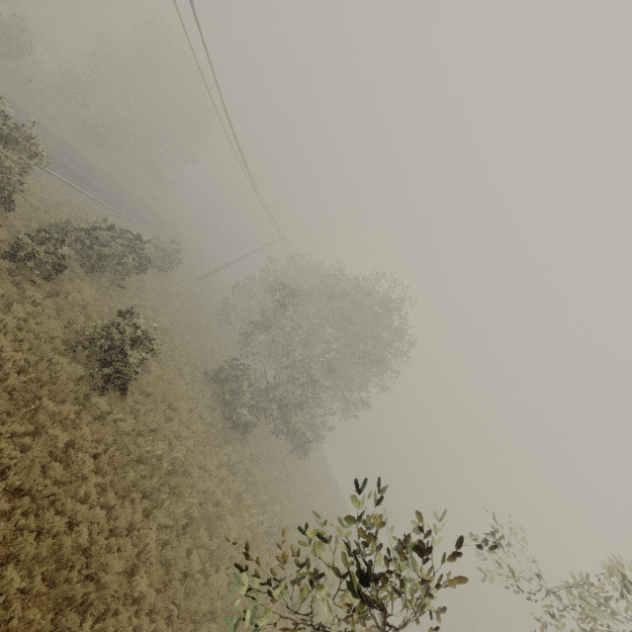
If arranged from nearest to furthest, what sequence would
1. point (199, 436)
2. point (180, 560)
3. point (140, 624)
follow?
point (140, 624) → point (180, 560) → point (199, 436)

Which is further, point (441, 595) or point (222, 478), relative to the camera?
point (441, 595)

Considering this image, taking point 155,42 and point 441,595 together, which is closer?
point 155,42

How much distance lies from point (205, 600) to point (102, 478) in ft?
16.6

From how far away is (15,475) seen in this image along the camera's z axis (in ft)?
25.9

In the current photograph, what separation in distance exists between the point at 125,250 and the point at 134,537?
14005 millimetres

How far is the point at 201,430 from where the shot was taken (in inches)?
675

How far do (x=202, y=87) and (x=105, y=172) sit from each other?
19380 mm

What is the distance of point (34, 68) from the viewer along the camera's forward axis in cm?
3152

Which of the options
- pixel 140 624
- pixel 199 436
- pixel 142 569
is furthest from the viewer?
pixel 199 436

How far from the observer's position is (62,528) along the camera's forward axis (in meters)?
7.93

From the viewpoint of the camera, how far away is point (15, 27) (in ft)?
81.8

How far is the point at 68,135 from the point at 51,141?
7.59 m

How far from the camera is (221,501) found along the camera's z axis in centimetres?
1494

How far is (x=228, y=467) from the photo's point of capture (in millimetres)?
17533

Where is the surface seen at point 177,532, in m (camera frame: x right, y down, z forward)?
(-5.01, 7.84, 11.43)

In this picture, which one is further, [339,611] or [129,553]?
[339,611]
